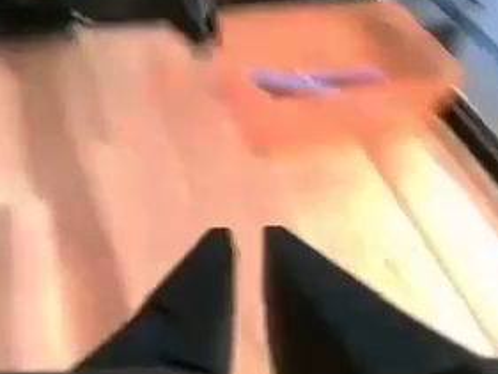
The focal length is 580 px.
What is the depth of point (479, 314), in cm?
39.0
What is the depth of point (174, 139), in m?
0.49
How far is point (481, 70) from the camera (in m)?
2.12
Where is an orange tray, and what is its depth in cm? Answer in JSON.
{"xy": [309, 36], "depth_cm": 55.5}
